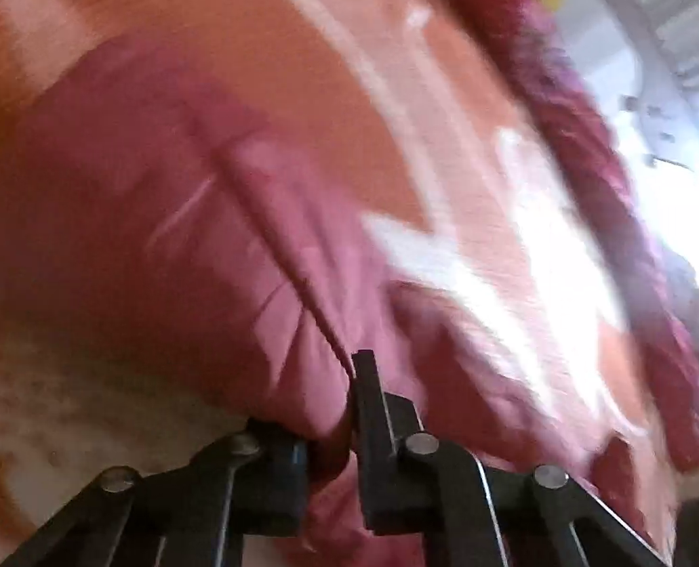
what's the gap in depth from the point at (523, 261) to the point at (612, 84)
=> How much farther the point at (612, 84) is than the point at (523, 261) from the camera: 0.680 m.
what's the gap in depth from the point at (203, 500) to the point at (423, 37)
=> How much farther the point at (423, 37) is than the point at (203, 500) from the camera: 0.366 m.
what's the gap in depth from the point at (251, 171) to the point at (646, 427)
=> How much farther the point at (646, 427) is than the point at (251, 171) from the camera: 0.568 m.
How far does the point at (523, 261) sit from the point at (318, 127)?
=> The distance from the point at (318, 127) to the point at (523, 261) is 0.262 m.
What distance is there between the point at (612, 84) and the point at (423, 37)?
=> The distance from the point at (612, 84) to the point at (423, 37) is 1.087 m.
